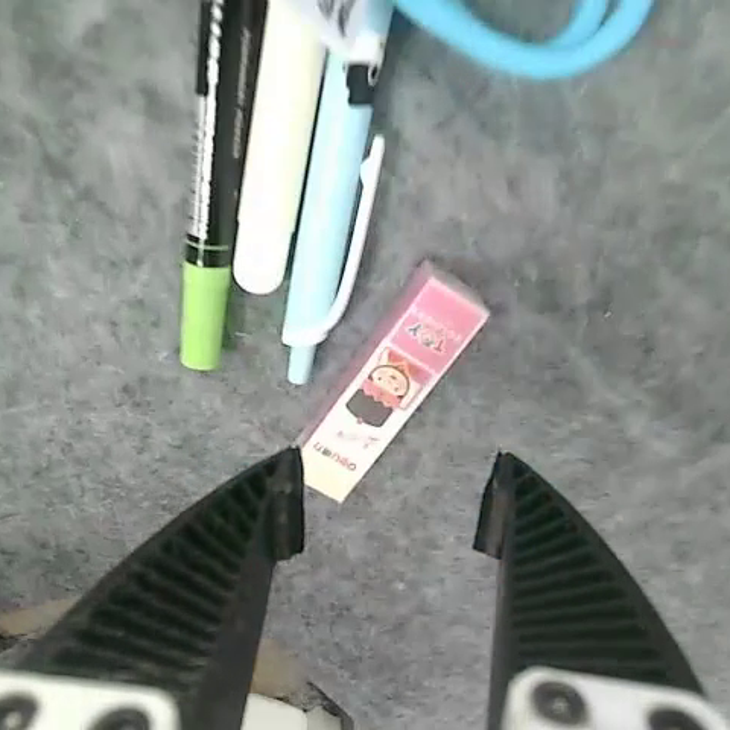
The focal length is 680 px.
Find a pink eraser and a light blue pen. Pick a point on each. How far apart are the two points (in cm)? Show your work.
Pink eraser: pixel (435, 318), depth ≈ 15.2 cm
Light blue pen: pixel (338, 168), depth ≈ 14.9 cm
Gap in the image plane ≈ 3.9 cm
Depth gap = 15.2 − 14.9 = 0.3 cm
Straight-line distance = √(gap in the image plane² + depth gap²) = √(3.9² + 0.3²) = 3.9 cm
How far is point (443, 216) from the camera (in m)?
0.16
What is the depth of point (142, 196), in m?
0.16
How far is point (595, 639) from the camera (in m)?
0.09
